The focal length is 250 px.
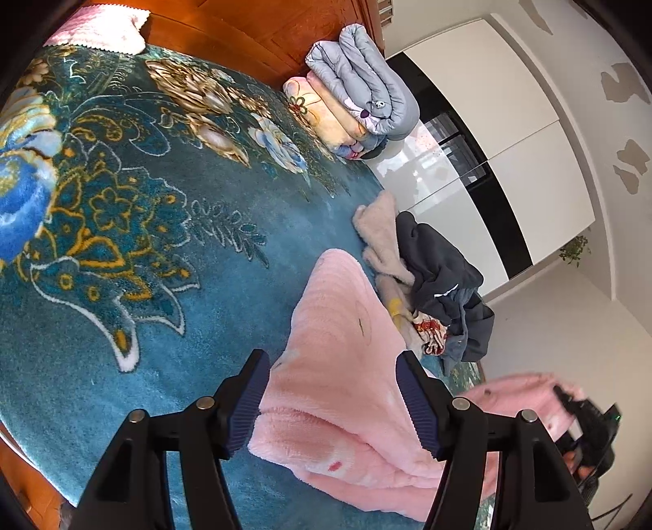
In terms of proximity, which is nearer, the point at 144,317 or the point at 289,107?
the point at 144,317

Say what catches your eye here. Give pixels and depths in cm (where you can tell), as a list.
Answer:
- orange wooden headboard [244,32]
- teal flowered blanket [142,244]: 13.6 cm
- white wardrobe [509,135]: 129.3 cm
- pink fleece garment [346,367]
- dark grey garment [443,277]: 51.6 cm

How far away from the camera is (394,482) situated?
12.9 cm

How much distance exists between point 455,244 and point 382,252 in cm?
162.1

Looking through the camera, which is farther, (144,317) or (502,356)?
(502,356)

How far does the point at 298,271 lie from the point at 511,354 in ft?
10.10

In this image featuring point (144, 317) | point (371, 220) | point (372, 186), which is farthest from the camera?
point (372, 186)

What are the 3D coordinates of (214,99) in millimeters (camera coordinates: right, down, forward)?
(-213, -349, 331)

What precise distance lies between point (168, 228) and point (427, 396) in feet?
0.65

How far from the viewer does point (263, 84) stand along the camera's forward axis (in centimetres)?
62.6

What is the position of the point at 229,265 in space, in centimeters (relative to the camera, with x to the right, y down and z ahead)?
(-8.6, -1.9, 20.3)

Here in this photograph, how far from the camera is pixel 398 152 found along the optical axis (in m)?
1.60

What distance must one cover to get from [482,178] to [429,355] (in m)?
1.67

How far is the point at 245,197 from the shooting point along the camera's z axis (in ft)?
0.91

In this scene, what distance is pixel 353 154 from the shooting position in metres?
1.06

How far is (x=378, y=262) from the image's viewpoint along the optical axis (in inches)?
19.61

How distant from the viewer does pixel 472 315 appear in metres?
0.59

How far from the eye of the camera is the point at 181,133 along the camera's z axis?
22.5 cm
